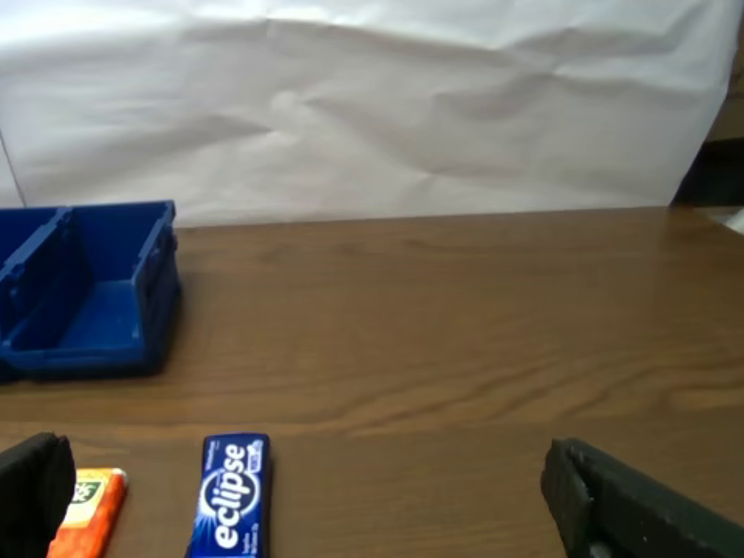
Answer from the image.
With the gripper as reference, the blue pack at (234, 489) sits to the left.
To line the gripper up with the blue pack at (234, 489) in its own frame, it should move 4.4 cm left and 14.7 cm down.
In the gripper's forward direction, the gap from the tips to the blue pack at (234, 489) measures 10.9 cm.
